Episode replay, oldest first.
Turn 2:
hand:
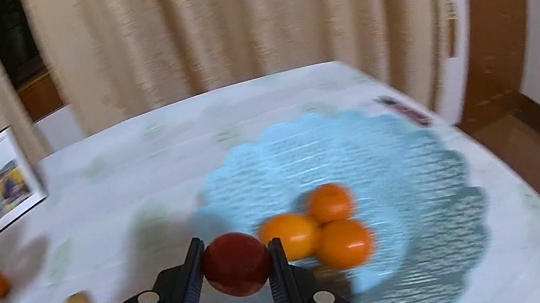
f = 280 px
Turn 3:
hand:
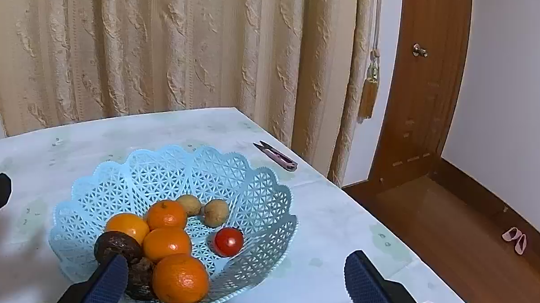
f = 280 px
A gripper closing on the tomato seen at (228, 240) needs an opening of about three centimetres.
